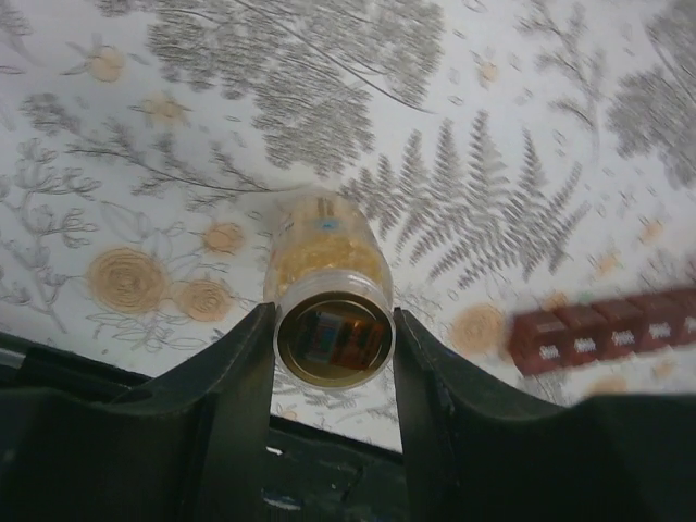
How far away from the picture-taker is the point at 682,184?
10.46 inches

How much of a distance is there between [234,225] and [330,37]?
0.102 meters

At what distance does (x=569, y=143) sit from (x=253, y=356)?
22.5 centimetres

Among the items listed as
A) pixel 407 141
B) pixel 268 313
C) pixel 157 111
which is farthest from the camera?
pixel 407 141

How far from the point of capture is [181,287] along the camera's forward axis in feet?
0.762

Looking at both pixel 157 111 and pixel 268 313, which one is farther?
pixel 157 111

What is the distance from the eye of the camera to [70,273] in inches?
8.56

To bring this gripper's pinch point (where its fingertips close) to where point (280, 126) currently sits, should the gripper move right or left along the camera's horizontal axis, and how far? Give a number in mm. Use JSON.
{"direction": "left", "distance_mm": 27}

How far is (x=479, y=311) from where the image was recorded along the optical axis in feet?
0.913

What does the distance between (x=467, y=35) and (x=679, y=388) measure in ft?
1.130

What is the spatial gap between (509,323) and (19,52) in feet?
0.986

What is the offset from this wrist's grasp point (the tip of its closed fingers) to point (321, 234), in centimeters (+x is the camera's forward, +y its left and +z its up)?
(1.2, 0.5, 3.0)

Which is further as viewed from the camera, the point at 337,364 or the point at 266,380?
the point at 337,364

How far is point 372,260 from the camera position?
159 millimetres

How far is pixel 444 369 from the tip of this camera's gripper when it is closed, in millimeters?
66

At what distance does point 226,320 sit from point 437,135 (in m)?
0.155

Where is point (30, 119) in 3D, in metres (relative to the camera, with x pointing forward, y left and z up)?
(0.185, 0.136, 0.064)

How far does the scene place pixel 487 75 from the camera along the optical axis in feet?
0.703

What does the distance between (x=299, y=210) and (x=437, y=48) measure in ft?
0.338

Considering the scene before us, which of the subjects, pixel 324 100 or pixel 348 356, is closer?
pixel 348 356

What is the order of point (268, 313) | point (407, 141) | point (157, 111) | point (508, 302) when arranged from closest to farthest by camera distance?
point (268, 313)
point (157, 111)
point (407, 141)
point (508, 302)

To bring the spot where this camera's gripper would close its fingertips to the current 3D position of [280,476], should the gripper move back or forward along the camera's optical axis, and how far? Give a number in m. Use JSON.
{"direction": "back", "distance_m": 0.090}

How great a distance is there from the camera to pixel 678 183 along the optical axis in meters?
0.265

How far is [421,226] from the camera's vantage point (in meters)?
0.244

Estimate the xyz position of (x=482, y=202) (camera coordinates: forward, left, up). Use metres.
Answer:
(0.245, -0.082, 0.036)

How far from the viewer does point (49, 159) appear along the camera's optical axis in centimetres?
19.4

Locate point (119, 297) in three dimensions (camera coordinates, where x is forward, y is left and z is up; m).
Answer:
(0.228, 0.119, -0.017)
